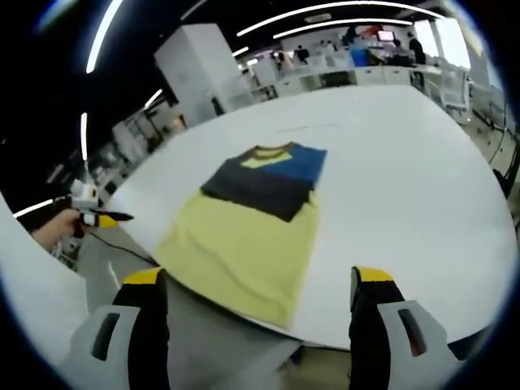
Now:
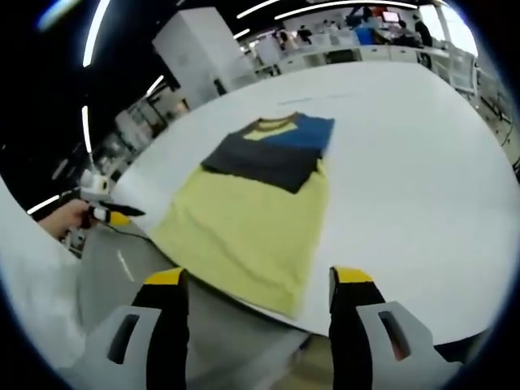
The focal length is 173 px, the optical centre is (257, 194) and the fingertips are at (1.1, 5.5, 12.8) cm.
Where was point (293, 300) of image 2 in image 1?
[286, 313]
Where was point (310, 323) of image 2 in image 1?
[303, 333]
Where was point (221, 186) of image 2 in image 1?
[220, 211]
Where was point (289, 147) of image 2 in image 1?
[284, 177]
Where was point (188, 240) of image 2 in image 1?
[189, 260]
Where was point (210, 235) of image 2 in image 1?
[211, 257]
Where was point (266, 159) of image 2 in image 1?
[262, 188]
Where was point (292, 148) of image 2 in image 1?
[287, 178]
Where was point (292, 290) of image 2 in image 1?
[286, 305]
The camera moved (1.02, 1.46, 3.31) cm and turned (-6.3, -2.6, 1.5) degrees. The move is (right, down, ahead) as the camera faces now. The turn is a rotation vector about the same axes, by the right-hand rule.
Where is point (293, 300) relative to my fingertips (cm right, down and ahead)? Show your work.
Match in image 1: (286, 313)
Lens distortion: too large to triangulate
Depth ≈ 15.9 cm
Right of the camera ≈ 3.8 cm
Down from the camera ≈ 11.4 cm
From the fingertips = (right, down, depth) − fingertips = (3.8, 11.4, 15.9) − (1.1, 5.5, 12.8) = (2.7, 5.9, 3.1) cm
If I closed now, would that point be between the fingertips? no
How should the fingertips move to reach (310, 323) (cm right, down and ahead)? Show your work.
Match in image 1: (303, 333)
Lens distortion: too large to triangulate
Depth ≈ 13.4 cm
Right of the camera ≈ 5.4 cm
Down from the camera ≈ 13.2 cm
From the fingertips = (right, down, depth) − fingertips = (5.4, 13.2, 13.4) − (1.1, 5.5, 12.8) = (4.3, 7.7, 0.6) cm
If I closed now, would that point be between the fingertips? no
